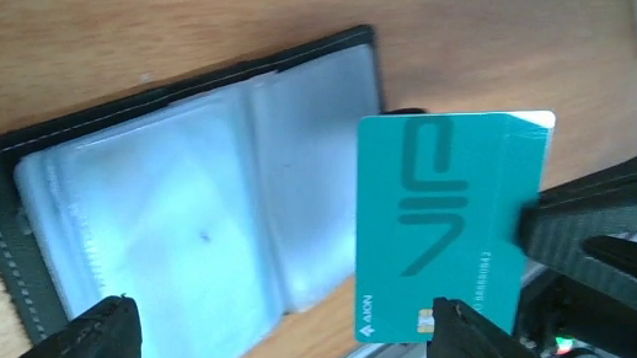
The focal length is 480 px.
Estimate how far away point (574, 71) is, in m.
0.370
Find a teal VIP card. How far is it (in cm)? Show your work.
Position in the image: (447, 181)
Endpoints: (357, 225), (515, 227)
Size in pixels = √((515 − 357)² + (227 − 225)²) = 158 px
Actual size ≈ 4.8 cm
Depth = focal length × actual size / size in pixels = 480 × 4.8 / 158 = 14.6 cm
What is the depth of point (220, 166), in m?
0.155
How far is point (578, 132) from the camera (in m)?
0.400
